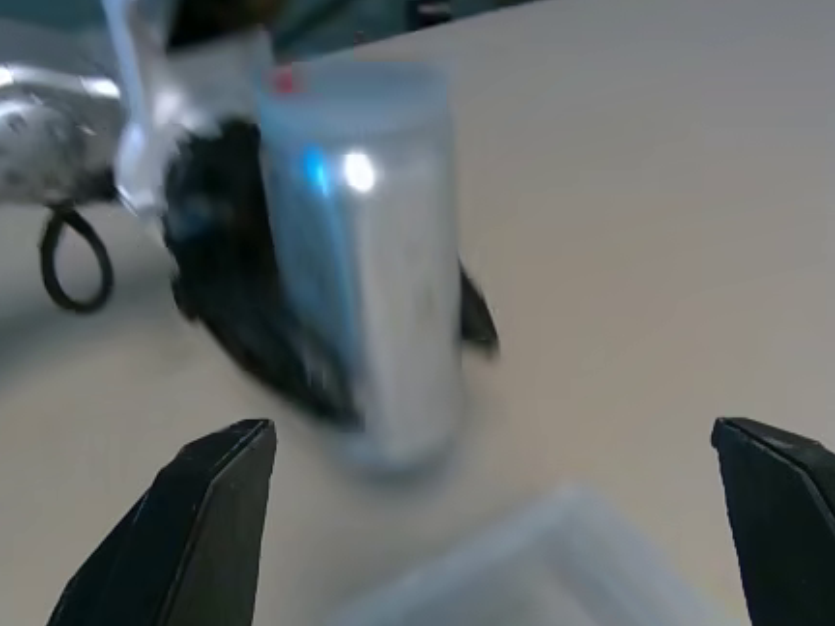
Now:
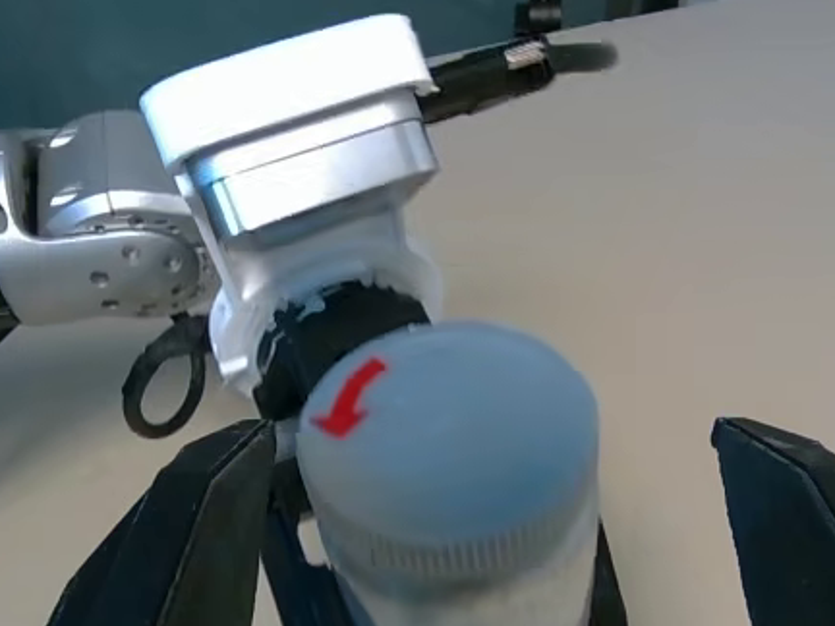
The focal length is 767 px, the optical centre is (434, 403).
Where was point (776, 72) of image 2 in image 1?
[640, 31]
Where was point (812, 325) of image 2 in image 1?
[683, 224]
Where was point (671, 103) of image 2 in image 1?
[547, 64]
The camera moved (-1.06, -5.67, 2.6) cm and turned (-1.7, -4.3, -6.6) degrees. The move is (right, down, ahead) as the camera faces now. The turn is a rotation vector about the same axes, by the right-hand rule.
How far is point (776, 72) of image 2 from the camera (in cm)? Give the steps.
Same point in image 1: (640, 31)
Lens distortion: small
Without the rotation = (640, 31) rotated by (1.7, 4.3, 6.6) degrees = (752, 23)
Parallax in y = 23 - 72 = -49 px
Pixels from centre = 23 - 403 = -380 px
Depth = (focal length * move down - pixels from centre * move ahead) / parallax = (767 * (-5.67) - (-380) * 2.6) / (-49) = (-4348.89 - (-988)) / (-49) = -3360.89 / (-49) = 68.6 cm
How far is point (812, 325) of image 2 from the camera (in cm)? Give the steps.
Same point in image 1: (683, 224)
Lens distortion: small
Without the rotation = (683, 224) rotated by (1.7, 4.3, 6.6) degrees = (771, 229)
Parallax in y = 229 - 325 = -96 px
Pixels from centre = 229 - 403 = -174 px
Depth = (focal length * move down - pixels from centre * move ahead) / parallax = (767 * (-5.67) - (-174) * 2.6) / (-96) = (-4348.89 - (-452.4)) / (-96) = -3896.49 / (-96) = 40.6 cm
